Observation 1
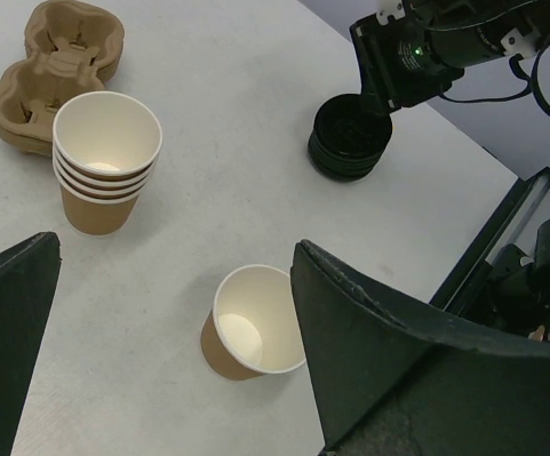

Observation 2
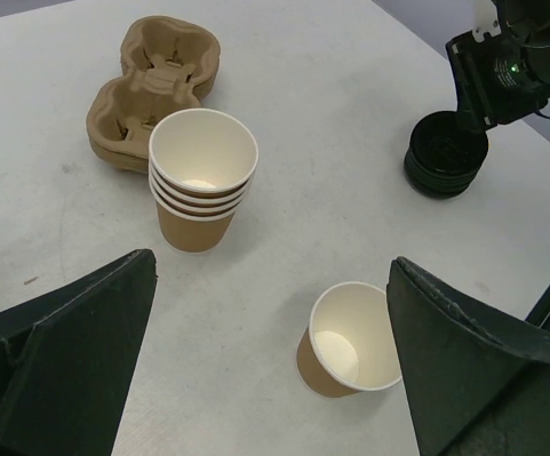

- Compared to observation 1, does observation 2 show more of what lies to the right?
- no
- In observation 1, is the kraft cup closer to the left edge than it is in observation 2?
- yes
